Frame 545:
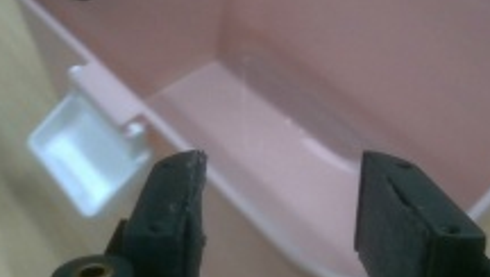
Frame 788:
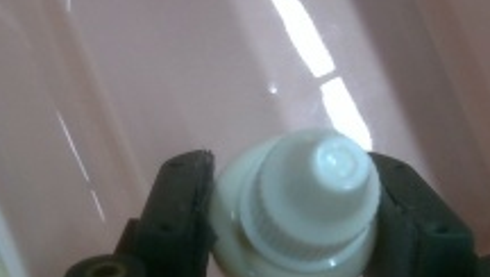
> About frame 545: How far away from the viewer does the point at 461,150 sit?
about 26.9 cm
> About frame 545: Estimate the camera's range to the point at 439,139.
about 27.9 cm
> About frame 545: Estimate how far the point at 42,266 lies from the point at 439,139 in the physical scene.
about 22.9 cm
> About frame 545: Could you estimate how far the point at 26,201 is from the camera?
about 28.4 cm
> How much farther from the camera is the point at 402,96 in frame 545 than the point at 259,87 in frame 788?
7.0 cm
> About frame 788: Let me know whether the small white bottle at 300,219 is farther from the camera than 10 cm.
no
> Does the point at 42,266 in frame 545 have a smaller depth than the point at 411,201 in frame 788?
no
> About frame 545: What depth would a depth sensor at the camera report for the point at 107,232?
about 27.2 cm
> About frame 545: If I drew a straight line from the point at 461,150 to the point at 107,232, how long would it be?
about 20.0 cm
